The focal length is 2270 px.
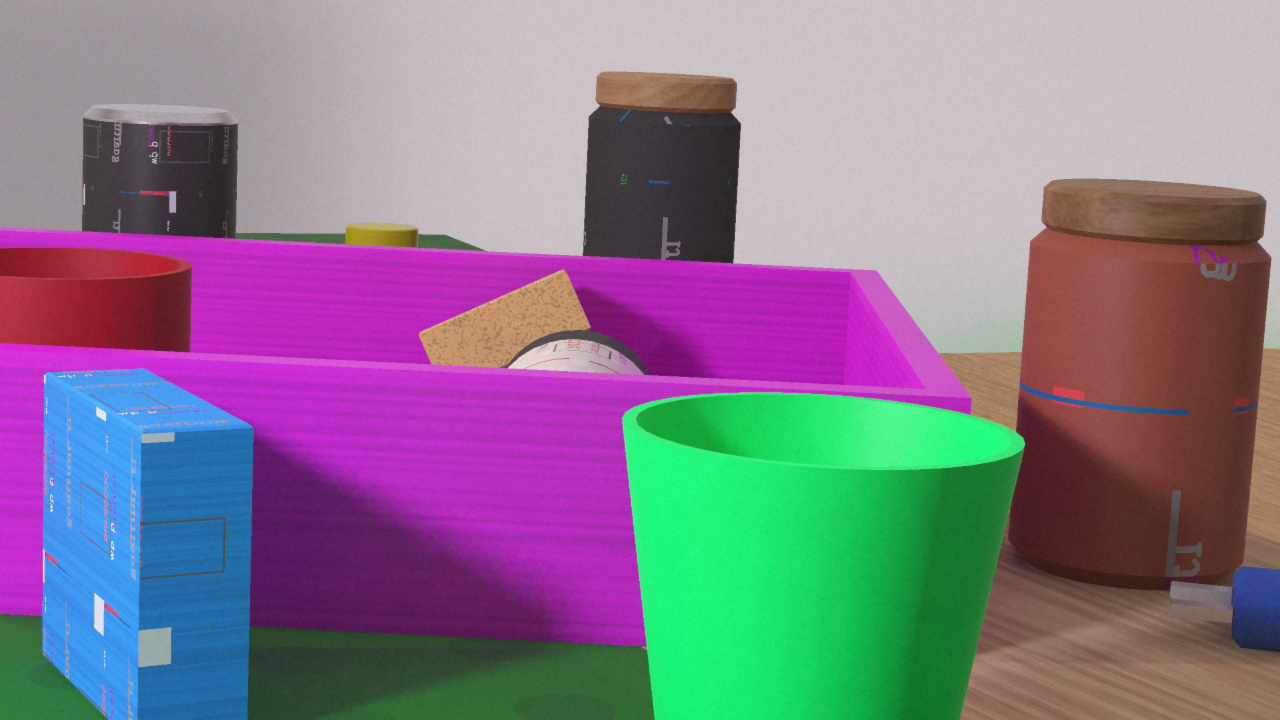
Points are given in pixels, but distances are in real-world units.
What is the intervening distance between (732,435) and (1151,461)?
0.222m

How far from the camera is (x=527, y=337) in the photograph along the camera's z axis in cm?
82.2

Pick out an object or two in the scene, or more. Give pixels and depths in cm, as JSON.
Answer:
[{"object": "jar", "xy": [1140, 382], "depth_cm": 70.9}]

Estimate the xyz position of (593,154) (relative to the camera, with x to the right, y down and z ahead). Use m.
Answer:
(-0.021, -0.092, 1.011)

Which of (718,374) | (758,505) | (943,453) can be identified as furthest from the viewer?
(718,374)

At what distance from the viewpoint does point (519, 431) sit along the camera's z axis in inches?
24.63

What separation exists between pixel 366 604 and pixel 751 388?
0.405 ft

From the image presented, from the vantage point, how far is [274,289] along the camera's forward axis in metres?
0.912

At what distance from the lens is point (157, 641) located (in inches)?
20.77

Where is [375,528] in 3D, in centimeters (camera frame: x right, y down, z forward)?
(-7.4, 4.7, 63.0)

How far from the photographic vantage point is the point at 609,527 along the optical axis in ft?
2.065

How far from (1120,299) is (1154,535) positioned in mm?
76

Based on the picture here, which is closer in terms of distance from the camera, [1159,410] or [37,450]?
[37,450]

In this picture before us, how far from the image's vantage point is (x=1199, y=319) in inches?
27.80

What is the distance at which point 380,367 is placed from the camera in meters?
0.625

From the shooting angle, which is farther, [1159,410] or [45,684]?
[1159,410]

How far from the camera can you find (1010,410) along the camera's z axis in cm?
518.1

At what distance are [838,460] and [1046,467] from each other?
0.205m
